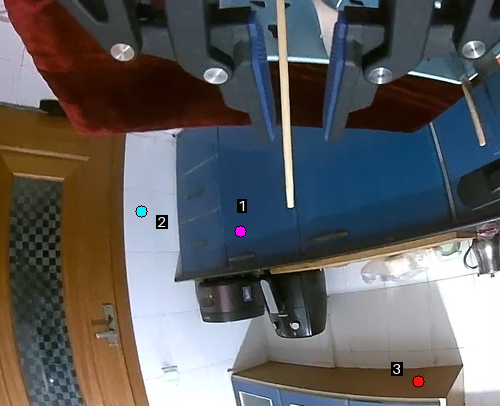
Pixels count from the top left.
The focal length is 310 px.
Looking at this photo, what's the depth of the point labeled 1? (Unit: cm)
116.8 centimeters
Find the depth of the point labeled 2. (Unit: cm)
145.0 centimeters
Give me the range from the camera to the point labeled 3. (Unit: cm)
90.4 centimeters
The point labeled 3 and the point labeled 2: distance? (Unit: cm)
141.6 centimeters
